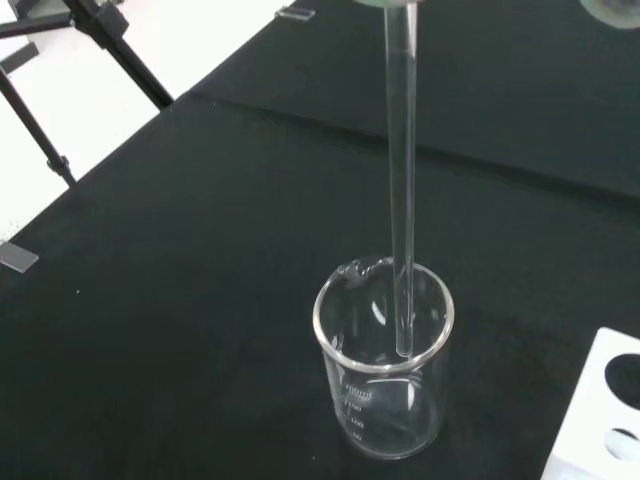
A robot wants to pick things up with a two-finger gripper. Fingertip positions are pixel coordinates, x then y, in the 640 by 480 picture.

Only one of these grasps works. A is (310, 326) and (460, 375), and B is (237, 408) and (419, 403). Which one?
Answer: A

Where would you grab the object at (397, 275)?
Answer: [[300, 346], [472, 337]]

